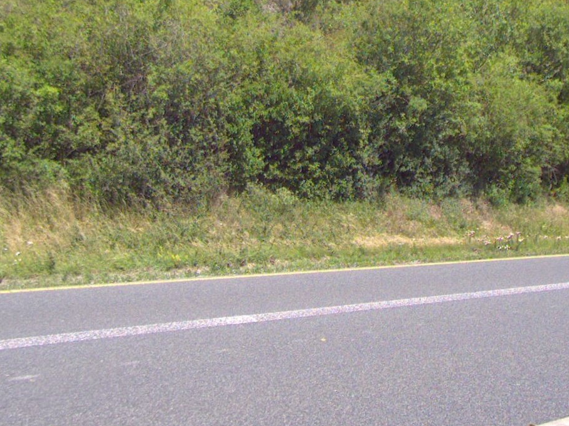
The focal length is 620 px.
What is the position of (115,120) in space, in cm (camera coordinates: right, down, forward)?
(-340, -180, 1228)

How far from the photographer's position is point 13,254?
31.0 feet

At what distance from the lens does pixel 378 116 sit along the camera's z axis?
16120 mm

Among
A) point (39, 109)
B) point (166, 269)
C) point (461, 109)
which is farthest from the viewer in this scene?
point (461, 109)

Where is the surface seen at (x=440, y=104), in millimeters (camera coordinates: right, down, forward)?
(4574, -3081, 18165)

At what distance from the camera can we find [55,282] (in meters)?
8.48

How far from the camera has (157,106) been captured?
1303 centimetres

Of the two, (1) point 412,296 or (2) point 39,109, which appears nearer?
(1) point 412,296

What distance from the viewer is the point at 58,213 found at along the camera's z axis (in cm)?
1176

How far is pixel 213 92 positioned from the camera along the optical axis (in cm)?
1377

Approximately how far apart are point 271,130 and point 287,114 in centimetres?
64

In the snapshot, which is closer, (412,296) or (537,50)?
(412,296)

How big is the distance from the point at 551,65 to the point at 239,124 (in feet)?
54.4

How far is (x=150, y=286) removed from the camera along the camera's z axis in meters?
8.20

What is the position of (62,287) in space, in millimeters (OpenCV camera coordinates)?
(-2896, 931, 8008)

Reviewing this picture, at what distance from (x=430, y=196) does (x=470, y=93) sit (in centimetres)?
297

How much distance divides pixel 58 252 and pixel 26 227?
1.80m

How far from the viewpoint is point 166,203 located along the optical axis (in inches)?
516

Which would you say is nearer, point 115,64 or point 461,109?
point 115,64

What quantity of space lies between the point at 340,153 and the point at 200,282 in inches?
302

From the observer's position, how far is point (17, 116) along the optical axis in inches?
475

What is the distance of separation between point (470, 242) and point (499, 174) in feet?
19.1

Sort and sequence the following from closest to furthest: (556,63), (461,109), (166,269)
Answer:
1. (166,269)
2. (461,109)
3. (556,63)
